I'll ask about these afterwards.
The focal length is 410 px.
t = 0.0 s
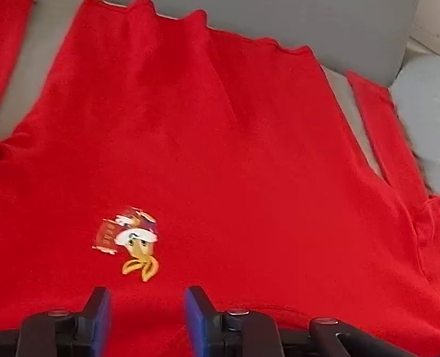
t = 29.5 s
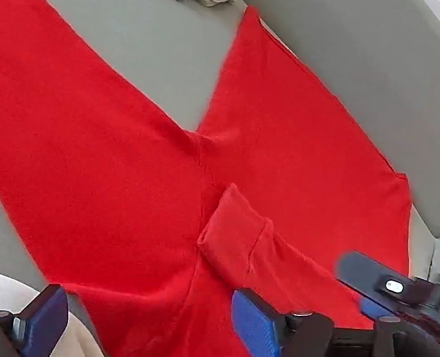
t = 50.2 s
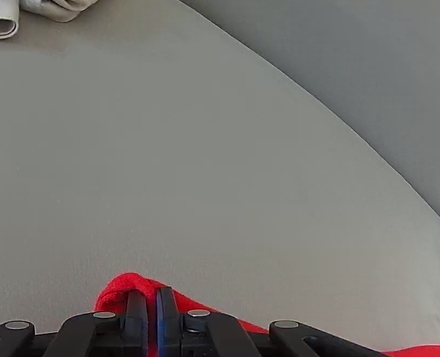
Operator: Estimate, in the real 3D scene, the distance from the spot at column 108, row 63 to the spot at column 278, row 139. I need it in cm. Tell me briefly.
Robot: About 16.4 centimeters apart.
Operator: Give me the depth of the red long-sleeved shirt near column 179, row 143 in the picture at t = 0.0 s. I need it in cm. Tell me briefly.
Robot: Roughly 34.2 centimeters from the viewpoint.
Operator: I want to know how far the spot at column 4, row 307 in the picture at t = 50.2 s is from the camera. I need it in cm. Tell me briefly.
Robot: Roughly 15.2 centimeters from the viewpoint.
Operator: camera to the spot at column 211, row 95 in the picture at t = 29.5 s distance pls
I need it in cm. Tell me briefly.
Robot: Its depth is about 39.2 centimeters.
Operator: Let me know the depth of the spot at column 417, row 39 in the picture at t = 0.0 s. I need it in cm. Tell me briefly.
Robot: Roughly 79.6 centimeters.
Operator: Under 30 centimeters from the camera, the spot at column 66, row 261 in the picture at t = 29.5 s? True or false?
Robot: true
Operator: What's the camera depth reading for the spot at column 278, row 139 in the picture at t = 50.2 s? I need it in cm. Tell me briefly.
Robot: Somewhere near 35.9 centimeters.
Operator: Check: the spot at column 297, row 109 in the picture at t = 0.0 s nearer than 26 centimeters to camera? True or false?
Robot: false
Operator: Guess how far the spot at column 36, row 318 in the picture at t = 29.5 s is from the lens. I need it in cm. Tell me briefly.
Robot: I'd say 9.5 centimeters.
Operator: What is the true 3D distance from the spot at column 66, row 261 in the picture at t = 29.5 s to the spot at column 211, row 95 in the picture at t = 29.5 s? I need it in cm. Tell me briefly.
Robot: It's about 24.6 centimeters.
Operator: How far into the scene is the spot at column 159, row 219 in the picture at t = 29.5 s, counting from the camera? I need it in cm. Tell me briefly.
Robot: Looks like 23.5 centimeters.
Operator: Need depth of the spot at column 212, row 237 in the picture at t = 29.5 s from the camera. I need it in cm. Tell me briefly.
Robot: It's 25.1 centimeters away.
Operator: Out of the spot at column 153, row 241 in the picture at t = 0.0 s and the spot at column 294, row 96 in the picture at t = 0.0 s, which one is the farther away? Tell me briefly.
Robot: The spot at column 294, row 96 in the picture at t = 0.0 s is more distant.
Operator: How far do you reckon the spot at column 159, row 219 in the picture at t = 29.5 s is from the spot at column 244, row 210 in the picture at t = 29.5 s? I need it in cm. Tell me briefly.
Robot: Around 8.1 centimeters, point to point.
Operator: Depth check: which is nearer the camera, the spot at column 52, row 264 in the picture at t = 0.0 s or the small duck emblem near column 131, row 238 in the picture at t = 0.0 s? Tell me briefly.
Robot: The spot at column 52, row 264 in the picture at t = 0.0 s is closest.
